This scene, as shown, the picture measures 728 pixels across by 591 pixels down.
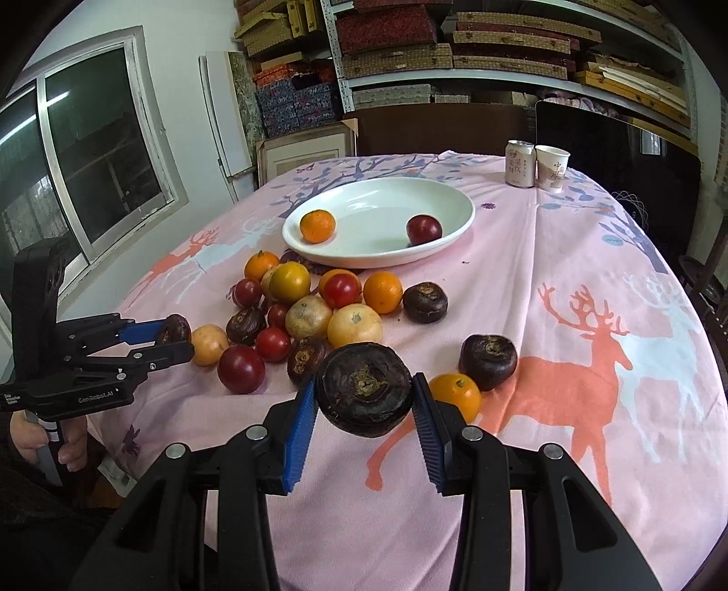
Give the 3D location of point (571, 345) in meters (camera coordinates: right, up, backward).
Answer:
(0.170, -0.029, -0.186)

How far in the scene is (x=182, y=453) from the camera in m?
0.06

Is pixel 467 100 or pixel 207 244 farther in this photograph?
pixel 467 100

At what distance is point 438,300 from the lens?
0.760 feet

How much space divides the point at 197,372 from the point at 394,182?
40.7 centimetres

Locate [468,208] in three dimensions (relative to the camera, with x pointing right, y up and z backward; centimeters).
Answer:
(13.2, 13.1, -32.9)

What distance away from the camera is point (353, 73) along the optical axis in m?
1.02

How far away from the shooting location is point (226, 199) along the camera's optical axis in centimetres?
140.3

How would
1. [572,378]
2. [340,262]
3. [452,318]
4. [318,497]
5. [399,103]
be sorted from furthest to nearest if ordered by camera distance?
[399,103] → [340,262] → [452,318] → [572,378] → [318,497]

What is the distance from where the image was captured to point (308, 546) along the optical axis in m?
0.11

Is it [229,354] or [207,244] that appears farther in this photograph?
[207,244]

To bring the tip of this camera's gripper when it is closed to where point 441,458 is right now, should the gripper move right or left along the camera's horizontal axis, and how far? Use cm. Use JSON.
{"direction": "right", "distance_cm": 2.1}

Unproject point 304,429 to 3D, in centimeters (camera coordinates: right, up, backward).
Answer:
(-2.2, -4.2, -9.2)

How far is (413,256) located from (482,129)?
1153mm

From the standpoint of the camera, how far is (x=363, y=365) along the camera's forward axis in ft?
0.38

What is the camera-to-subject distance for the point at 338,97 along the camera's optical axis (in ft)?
3.92

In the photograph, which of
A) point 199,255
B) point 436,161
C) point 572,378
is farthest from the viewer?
point 436,161

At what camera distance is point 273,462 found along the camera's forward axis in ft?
0.23

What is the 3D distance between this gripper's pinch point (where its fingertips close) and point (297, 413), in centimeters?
4.5

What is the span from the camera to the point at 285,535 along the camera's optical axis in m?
0.12

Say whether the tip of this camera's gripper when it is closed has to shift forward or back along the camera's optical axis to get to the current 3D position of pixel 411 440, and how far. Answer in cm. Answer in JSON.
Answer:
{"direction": "forward", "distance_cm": 3.0}

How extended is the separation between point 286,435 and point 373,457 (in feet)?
0.31

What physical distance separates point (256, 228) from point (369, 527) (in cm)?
47.8

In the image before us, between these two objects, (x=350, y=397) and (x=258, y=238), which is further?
(x=258, y=238)

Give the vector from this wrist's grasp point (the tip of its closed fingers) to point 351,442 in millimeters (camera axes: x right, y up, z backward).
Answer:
(-11, -47, -35)

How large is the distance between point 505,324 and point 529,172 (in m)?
0.40

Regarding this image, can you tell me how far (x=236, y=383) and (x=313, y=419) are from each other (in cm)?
11.4
